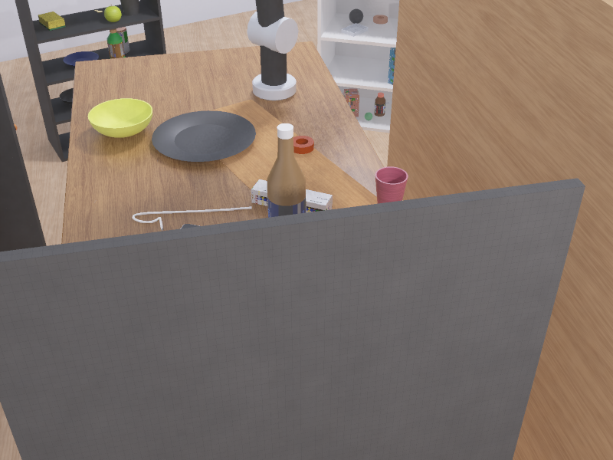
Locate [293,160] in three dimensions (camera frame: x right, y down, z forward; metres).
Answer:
(-0.024, -0.132, 1.404)

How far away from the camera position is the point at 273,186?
1.415 metres

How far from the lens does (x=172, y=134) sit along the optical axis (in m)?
1.943

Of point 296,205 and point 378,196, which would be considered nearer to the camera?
point 296,205

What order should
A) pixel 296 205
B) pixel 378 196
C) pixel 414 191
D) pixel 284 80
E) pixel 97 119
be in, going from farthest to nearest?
pixel 414 191
pixel 284 80
pixel 97 119
pixel 378 196
pixel 296 205

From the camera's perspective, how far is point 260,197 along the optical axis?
5.518ft

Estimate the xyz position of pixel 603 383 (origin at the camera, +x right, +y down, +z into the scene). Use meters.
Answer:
(0.613, 0.317, 1.528)

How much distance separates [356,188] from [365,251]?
807 mm

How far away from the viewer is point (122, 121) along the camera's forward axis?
200.7cm

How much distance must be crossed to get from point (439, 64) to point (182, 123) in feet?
2.554

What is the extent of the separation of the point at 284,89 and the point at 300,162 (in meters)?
0.352

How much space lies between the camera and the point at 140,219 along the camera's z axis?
165.1cm

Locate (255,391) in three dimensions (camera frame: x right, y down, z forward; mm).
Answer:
(-73, 232, 1066)

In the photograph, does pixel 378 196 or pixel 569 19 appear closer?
pixel 569 19

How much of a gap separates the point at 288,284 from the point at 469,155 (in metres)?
1.226

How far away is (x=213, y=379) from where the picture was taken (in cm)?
103.4

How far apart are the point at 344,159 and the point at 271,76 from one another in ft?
1.314

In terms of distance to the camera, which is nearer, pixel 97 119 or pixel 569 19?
pixel 569 19

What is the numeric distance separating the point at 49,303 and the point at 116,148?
1.066 metres

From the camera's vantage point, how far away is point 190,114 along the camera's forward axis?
2.017 m

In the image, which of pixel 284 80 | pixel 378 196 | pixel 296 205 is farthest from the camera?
pixel 284 80

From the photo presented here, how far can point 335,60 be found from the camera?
3.624 m

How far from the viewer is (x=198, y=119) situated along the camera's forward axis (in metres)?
2.002
